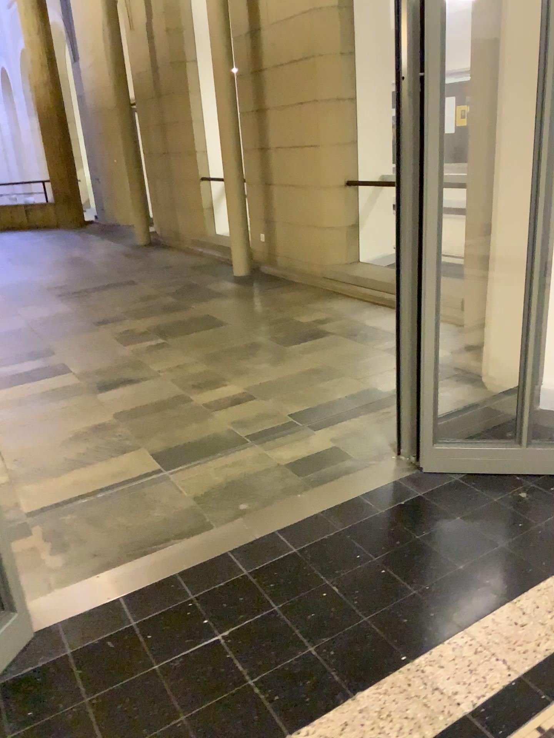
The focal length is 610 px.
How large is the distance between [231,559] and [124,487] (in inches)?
29.6

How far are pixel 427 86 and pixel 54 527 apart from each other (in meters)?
2.17

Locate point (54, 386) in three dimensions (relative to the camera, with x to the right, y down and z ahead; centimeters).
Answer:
(-144, 17, 396)

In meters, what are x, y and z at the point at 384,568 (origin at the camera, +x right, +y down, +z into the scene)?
(0.37, 0.70, 2.07)

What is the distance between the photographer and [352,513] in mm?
2389

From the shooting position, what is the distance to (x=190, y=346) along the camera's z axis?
452 cm

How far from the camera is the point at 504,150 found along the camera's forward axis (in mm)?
2252

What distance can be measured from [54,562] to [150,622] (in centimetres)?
52

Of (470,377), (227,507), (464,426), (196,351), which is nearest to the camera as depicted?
(227,507)

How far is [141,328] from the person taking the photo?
16.3ft

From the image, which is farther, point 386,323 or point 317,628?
point 386,323

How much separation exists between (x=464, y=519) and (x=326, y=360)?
189 cm

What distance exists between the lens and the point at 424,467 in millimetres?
2645

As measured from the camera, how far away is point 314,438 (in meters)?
3.01

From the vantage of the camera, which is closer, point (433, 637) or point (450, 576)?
point (433, 637)

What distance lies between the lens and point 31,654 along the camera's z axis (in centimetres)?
181

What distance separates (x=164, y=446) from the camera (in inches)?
120

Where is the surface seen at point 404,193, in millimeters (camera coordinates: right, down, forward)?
(498, -652, 2363)

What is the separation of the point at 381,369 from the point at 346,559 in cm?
186

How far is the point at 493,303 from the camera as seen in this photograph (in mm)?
3141

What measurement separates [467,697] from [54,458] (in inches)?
86.0

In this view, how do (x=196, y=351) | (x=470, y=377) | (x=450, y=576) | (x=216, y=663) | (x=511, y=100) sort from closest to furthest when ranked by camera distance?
(x=216, y=663) < (x=450, y=576) < (x=511, y=100) < (x=470, y=377) < (x=196, y=351)

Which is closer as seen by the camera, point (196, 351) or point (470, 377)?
point (470, 377)
